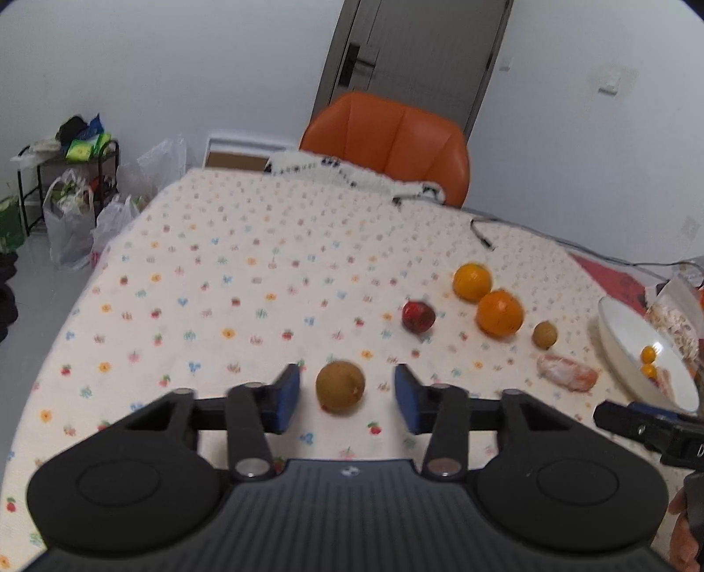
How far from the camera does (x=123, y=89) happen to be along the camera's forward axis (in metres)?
1.11

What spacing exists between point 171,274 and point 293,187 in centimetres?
26.2

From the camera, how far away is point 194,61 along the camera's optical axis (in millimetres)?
1150

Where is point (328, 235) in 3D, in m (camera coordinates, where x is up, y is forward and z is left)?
(0.062, 0.342, 0.023)

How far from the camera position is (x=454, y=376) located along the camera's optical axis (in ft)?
0.72

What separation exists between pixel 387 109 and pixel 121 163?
1430mm

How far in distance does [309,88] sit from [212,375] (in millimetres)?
1616

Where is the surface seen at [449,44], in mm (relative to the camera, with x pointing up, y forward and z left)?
(1334, 1312, -534)

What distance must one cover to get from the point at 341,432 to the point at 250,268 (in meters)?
0.15

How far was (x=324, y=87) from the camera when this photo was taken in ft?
4.53

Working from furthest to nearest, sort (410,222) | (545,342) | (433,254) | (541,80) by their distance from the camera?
(541,80) > (410,222) > (433,254) > (545,342)

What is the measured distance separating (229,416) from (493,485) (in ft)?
0.22

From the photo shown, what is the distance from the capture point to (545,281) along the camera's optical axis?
0.42m

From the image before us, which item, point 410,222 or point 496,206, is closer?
point 410,222

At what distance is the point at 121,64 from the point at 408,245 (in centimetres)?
175.1

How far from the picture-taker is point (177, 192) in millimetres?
338

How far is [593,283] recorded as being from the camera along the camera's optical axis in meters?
0.50

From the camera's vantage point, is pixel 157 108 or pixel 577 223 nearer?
pixel 577 223

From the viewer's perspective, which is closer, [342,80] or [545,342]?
[545,342]

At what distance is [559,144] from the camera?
3.456 ft

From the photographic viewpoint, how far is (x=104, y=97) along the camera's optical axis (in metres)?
1.09

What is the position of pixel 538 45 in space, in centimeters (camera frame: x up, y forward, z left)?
(123.1, 105.8, -93.2)

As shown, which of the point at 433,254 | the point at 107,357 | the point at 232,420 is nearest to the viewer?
the point at 232,420
